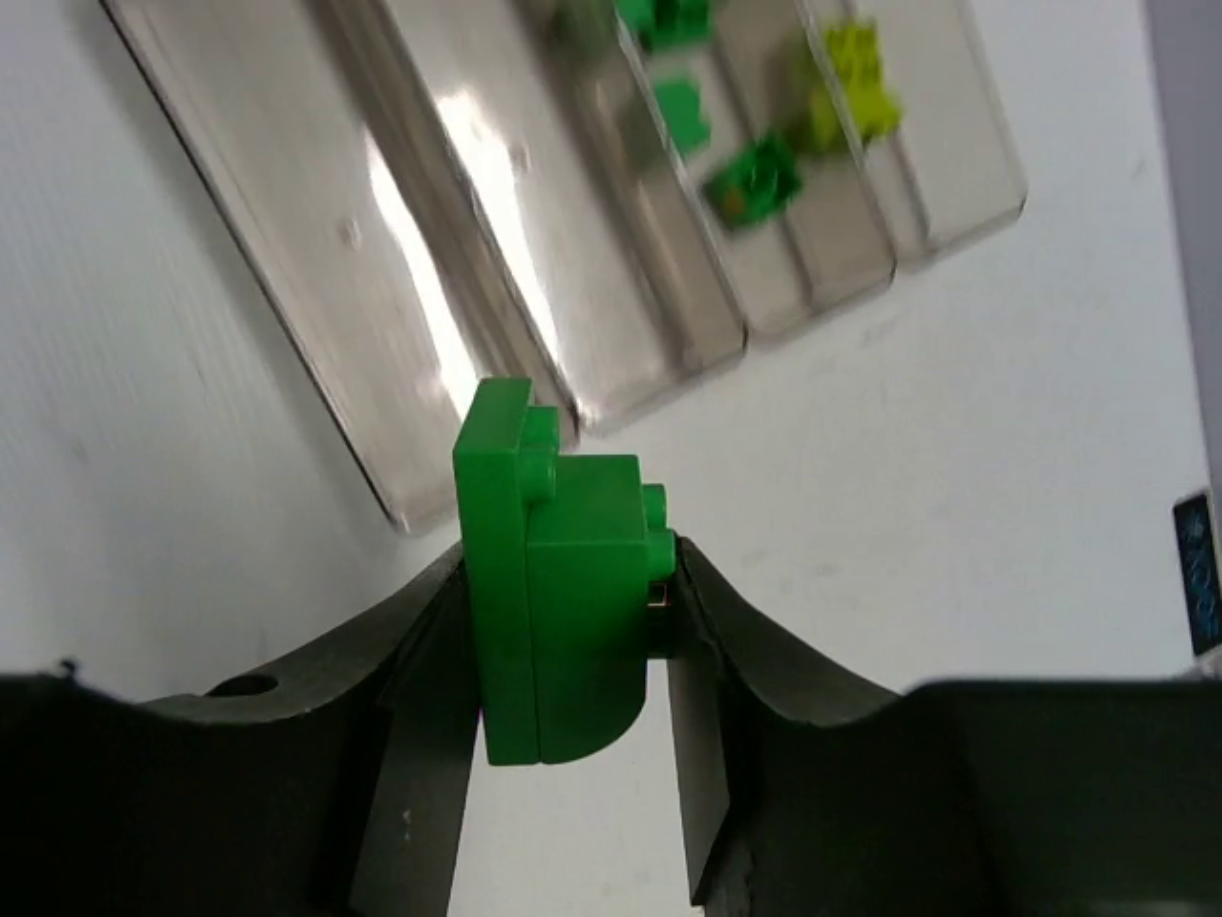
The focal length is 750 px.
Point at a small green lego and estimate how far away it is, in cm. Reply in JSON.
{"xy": [753, 186], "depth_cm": 33.7}
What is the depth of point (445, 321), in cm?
32.3
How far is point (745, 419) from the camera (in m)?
0.37
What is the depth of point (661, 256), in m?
0.35
